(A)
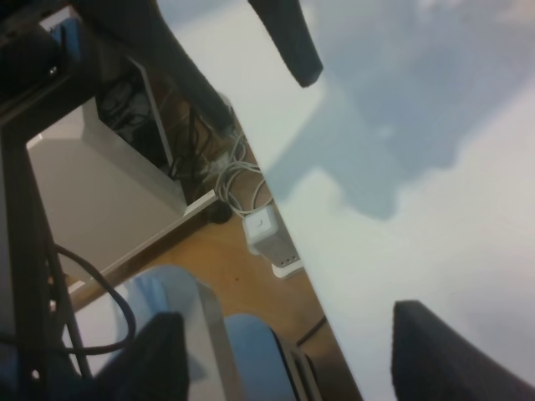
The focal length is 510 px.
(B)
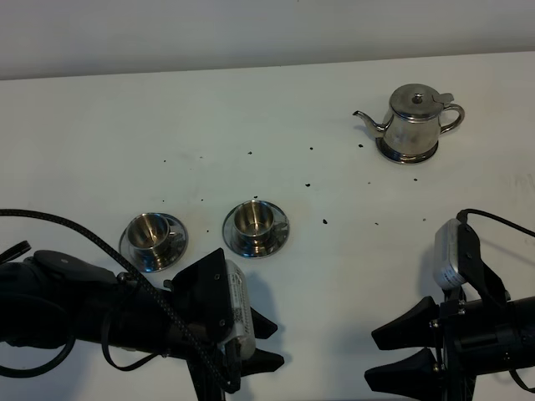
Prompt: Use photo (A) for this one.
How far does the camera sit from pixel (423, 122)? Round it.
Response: approximately 28 centimetres

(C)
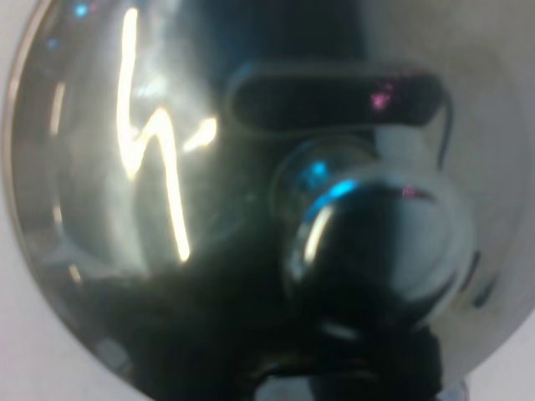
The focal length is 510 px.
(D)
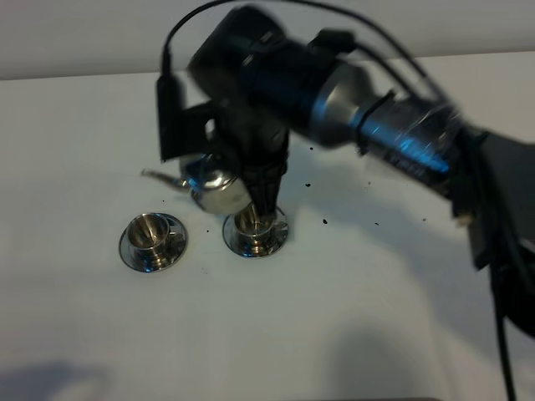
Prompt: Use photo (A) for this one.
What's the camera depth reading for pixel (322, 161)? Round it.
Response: approximately 30 centimetres

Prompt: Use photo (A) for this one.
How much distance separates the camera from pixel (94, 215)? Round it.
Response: approximately 124 centimetres

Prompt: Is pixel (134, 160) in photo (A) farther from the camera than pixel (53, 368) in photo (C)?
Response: yes

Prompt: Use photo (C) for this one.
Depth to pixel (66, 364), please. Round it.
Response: approximately 29 centimetres

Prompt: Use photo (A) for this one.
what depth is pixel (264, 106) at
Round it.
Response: approximately 34 centimetres

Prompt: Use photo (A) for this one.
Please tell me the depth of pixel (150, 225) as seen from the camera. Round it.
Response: approximately 133 centimetres

